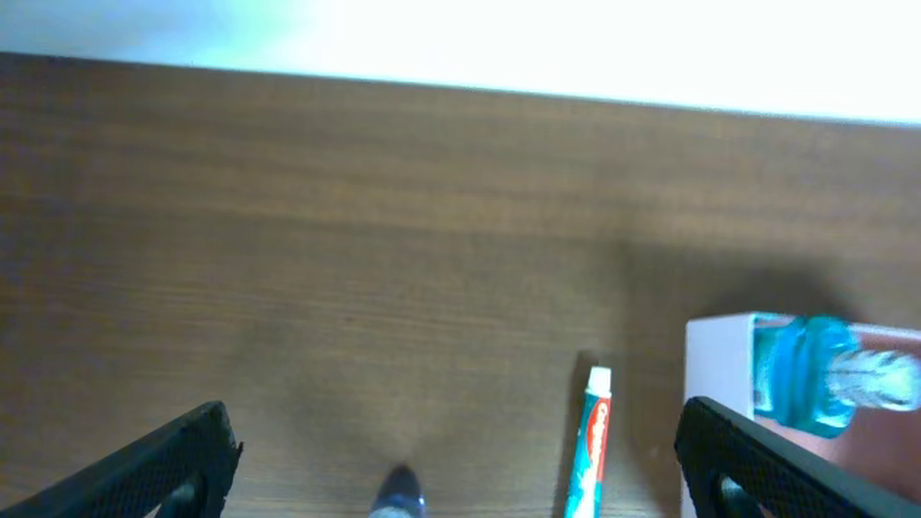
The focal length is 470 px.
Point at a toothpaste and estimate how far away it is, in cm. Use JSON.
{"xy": [596, 390], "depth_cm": 39.7}
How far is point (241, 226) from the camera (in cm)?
43.4
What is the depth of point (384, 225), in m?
0.439
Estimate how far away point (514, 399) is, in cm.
41.2
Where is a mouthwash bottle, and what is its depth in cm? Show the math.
Location: (823, 376)
Edge pixels: (836, 318), (836, 435)
Size in pixels = 435 - 318 = 117 px
True size ≈ 7.4 cm
Distance = focal length · true size / size in pixels = 470 · 7.4 / 117 = 29.7 cm
